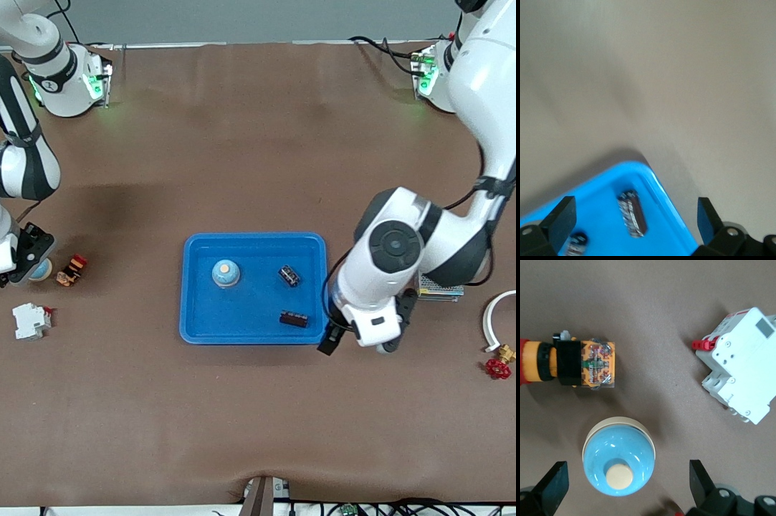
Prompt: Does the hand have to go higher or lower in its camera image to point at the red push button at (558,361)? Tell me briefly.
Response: Up in the wrist-cam view.

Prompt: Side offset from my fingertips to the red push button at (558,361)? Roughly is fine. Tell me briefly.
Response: 0.05 m left or so.

